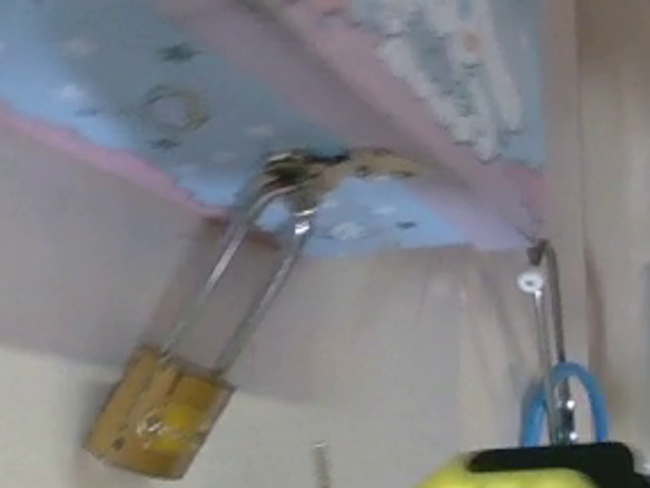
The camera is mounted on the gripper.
Input: What's the depth of the spot at x=72, y=246 in this frame?
a) 195mm
b) 127mm
c) 302mm
d) 82mm
Output: a
Input: The spot at x=625, y=147 further away than the spot at x=65, y=159?
a) No
b) Yes
Output: b
Input: Pick the farther one: the spot at x=502, y=3 or the spot at x=310, y=429.
a) the spot at x=310, y=429
b) the spot at x=502, y=3
Output: a
